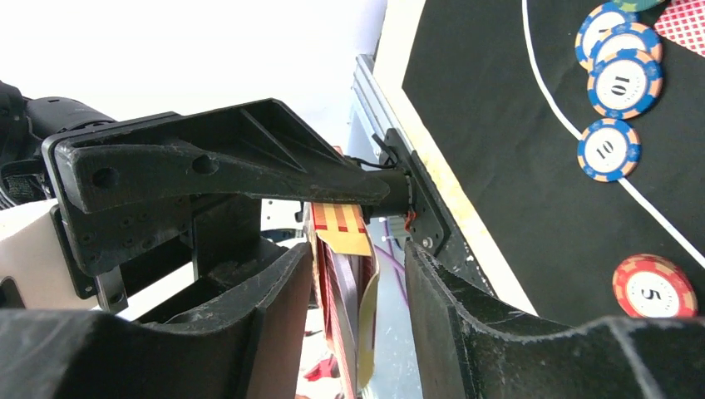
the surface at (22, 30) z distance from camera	48.2 centimetres
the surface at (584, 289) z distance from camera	25.4 centimetres
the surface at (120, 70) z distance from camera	55.3 centimetres
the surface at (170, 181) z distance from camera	13.7 centimetres
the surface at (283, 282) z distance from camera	9.7 centimetres
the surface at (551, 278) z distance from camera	28.2 centimetres
